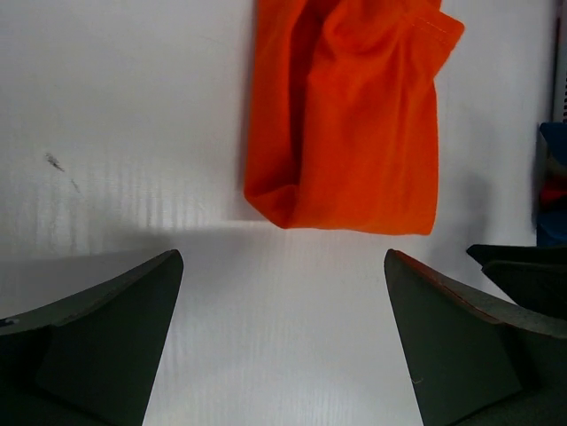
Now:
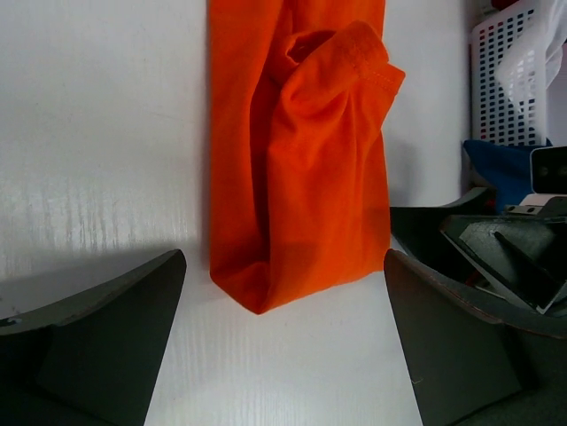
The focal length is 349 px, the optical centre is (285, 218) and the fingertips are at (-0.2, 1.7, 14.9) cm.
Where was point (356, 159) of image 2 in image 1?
[400, 103]
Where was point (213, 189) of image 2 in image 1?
[253, 113]
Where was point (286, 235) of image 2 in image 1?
[317, 159]
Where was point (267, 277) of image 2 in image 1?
[295, 197]
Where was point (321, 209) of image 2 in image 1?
[356, 143]
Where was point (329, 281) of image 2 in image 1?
[361, 219]
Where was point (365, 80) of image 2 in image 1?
[416, 28]
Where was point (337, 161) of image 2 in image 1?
[378, 102]
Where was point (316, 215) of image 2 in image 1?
[351, 147]
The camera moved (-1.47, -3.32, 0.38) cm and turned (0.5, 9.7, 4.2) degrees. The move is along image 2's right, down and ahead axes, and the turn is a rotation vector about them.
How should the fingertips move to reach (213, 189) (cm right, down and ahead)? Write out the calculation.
Match in image 1: (253, 113)
Lens distortion: small
Corrected for the turn = (253, 113) rotated by (-0.5, -9.7, -4.2) degrees = (184, 118)
Shift in y = 118 - 189 = -71 px
Pixels from centre = 118 - 218 = -100 px
Depth = (focal length × move down - pixels from centre × move ahead) / shift = (349 × (-3.32) - (-100) × 0.38) / (-71) = (-1158.68 - (-38)) / (-71) = -1120.68 / (-71) = 15.8 cm
Right of the camera = (x - centre x) × depth / focal length = (213 - 285) × 15.8 / 349 = -3.3 cm
Down from the camera = (y - centre y) × depth / focal length = (189 - 218) × 15.8 / 349 = -1.3 cm
From the fingertips = (right, down, depth) - fingertips = (-3.3, -1.3, 15.8) - (-0.2, 1.7, 14.9) = (-3.1, -3.0, 0.9) cm
Would the fingertips close on that exact spot? no
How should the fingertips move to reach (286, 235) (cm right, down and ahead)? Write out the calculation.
Match in image 1: (317, 159)
Lens distortion: small
Corrected for the turn = (317, 159) rotated by (-0.5, -9.7, -4.2) degrees = (254, 162)
Shift in y = 162 - 235 = -73 px
Pixels from centre = 162 - 218 = -56 px
Depth = (focal length × move down - pixels from centre × move ahead) / shift = (349 × (-3.32) - (-56) × 0.38) / (-73) = (-1158.68 - (-21.28)) / (-73) = -1137.4 / (-73) = 15.6 cm
Right of the camera = (x - centre x) × depth / focal length = (286 - 285) × 15.6 / 349 = 0.0 cm
Down from the camera = (y - centre y) × depth / focal length = (235 - 218) × 15.6 / 349 = 0.8 cm
From the fingertips = (right, down, depth) - fingertips = (0.0, 0.8, 15.6) - (-0.2, 1.7, 14.9) = (0.2, -0.9, 0.7) cm
Would the fingertips close on that exact spot? maybe
